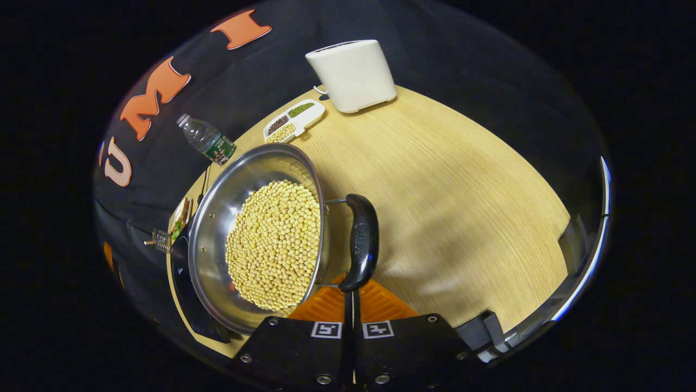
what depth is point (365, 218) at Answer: Approx. 106 mm
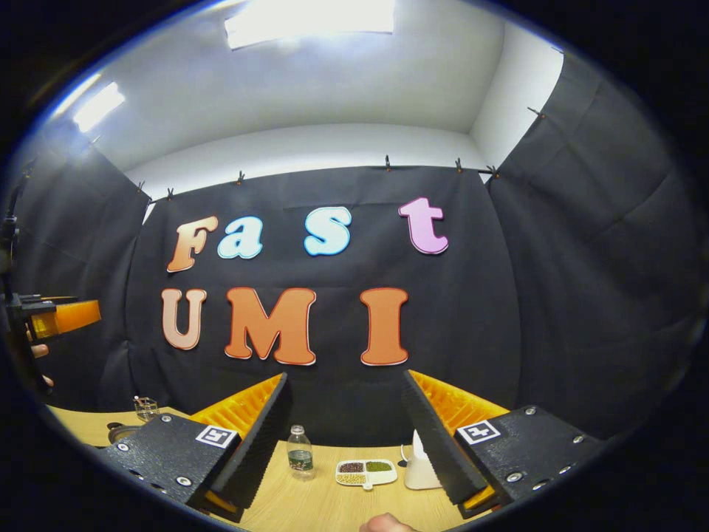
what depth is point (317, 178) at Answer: Approx. 1201 mm
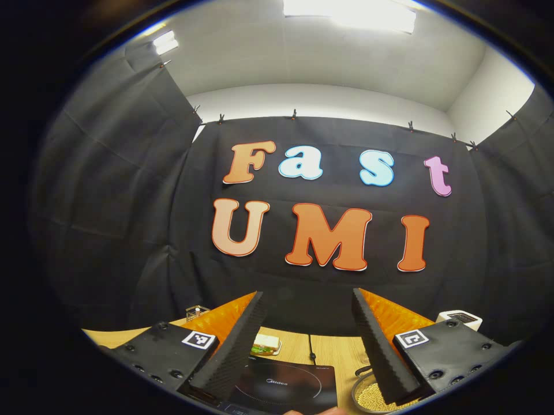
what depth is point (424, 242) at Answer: Approx. 698 mm
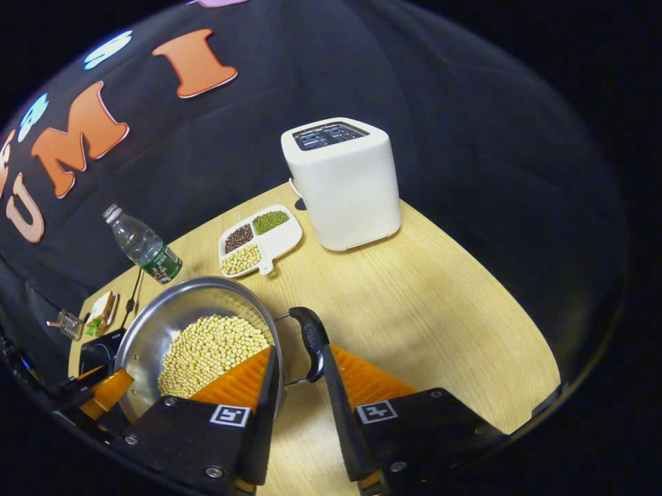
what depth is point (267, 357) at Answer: Approx. 119 mm
